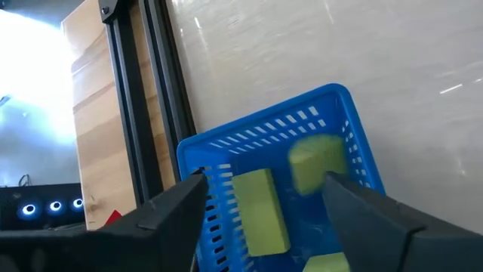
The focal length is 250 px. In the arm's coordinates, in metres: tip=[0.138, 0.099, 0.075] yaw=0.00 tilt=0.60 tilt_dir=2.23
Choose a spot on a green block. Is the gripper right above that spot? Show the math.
Green block: pixel (317, 160)
Spot straight below the gripper: (291, 176)
Gap right in the image ~ 0.016 m
Gap up in the image ~ 0.010 m
Image right, in the arm's axes = (cos(yaw), sin(yaw)) = (cos(0.00), sin(0.00)) = (1.000, 0.000)
Image up, in the arm's axes = (-sin(yaw), cos(yaw)) = (0.000, 1.000)
Move = gap right * image right + gap up * image up = 0.016 * (1.000, 0.000) + 0.010 * (0.000, 1.000) = (0.016, 0.010) m
Goal = tip + move = (0.138, 0.099) + (0.016, 0.010) = (0.154, 0.109) m
Distance to move = sqrt(0.016**2 + 0.010**2) = 0.019 m
Lined up (within 0.02 m)? 0.019 < 0.02, so yes
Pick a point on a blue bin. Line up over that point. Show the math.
Blue bin: pixel (226, 147)
Spot straight below the gripper: (291, 176)
Gap right in the image ~ -0.047 m
Gap up in the image ~ 0.020 m
Image right, in the arm's axes = (cos(yaw), sin(yaw)) = (cos(0.00), sin(0.00)) = (1.000, 0.000)
Image up, in the arm's axes = (-sin(yaw), cos(yaw)) = (0.000, 1.000)
Move = gap right * image right + gap up * image up = -0.047 * (1.000, 0.000) + 0.020 * (0.000, 1.000) = (-0.047, 0.020) m
Goal = tip + move = (0.138, 0.099) + (-0.047, 0.020) = (0.091, 0.119) m
Distance to move = sqrt((-0.047)**2 + 0.020**2) = 0.051 m
Lined up before the move (within 0.02 m)? 0.051 >= 0.02, so no
